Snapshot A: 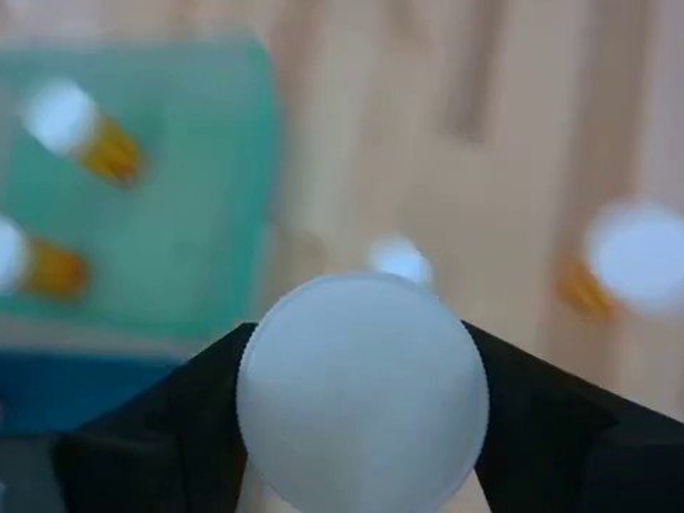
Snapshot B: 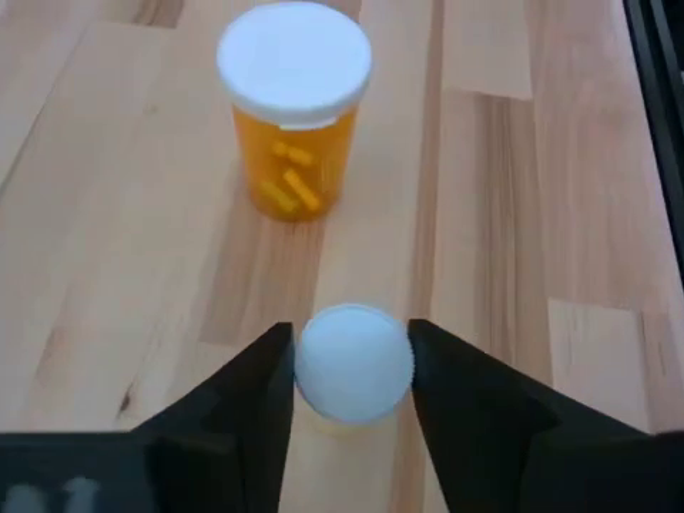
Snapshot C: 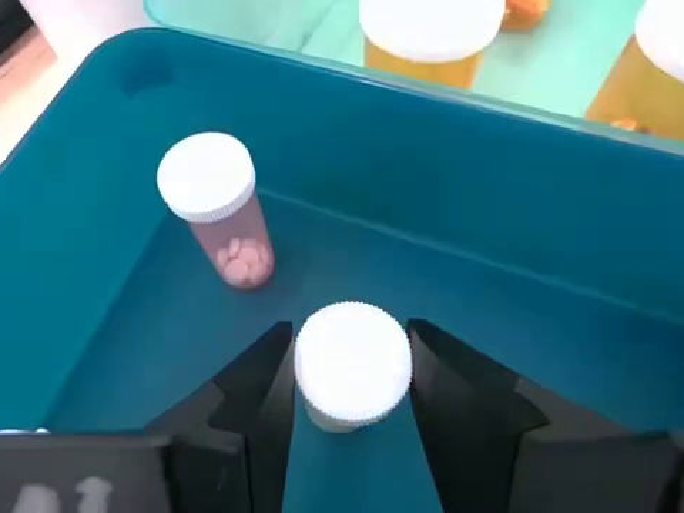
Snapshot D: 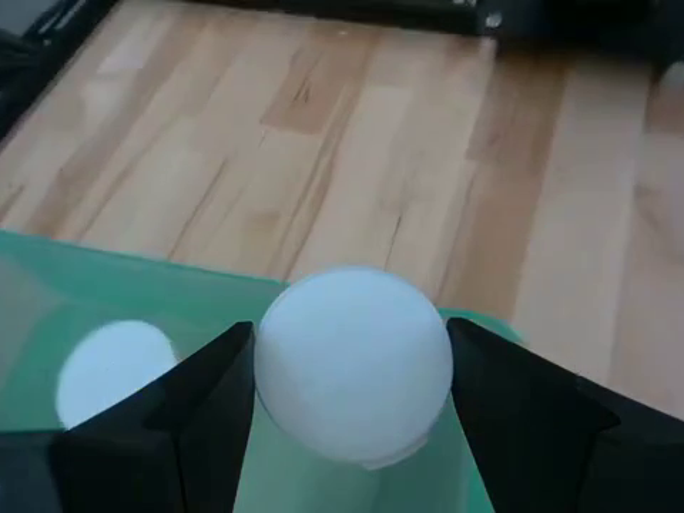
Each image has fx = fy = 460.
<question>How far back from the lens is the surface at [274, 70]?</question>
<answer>32.9 centimetres.</answer>
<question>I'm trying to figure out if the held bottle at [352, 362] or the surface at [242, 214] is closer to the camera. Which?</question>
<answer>The held bottle at [352, 362].</answer>
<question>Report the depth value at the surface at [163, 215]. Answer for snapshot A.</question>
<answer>33.2 centimetres.</answer>
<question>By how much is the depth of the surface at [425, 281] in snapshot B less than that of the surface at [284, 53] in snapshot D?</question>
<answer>15.4 centimetres.</answer>
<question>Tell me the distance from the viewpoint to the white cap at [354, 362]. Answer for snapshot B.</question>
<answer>10.5 centimetres.</answer>
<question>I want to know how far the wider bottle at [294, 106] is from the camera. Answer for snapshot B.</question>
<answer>12.7 centimetres.</answer>
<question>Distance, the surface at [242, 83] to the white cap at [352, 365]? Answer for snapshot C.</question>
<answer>10.4 centimetres.</answer>
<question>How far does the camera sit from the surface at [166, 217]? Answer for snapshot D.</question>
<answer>27.5 centimetres.</answer>
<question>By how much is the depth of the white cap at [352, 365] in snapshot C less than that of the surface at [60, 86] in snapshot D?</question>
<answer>24.4 centimetres.</answer>
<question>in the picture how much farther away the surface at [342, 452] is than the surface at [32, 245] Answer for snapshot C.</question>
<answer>2.3 centimetres.</answer>
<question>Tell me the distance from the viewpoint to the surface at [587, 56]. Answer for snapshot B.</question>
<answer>25.0 centimetres.</answer>
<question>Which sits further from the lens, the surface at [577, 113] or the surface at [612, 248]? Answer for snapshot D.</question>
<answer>The surface at [577, 113].</answer>
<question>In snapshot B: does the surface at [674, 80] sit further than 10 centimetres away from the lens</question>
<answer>Yes.</answer>
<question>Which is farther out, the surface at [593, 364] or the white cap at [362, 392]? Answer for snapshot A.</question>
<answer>The surface at [593, 364].</answer>
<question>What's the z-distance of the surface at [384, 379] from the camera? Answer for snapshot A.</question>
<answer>8.0 centimetres.</answer>
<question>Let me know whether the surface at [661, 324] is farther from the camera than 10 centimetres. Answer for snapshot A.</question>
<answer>Yes.</answer>
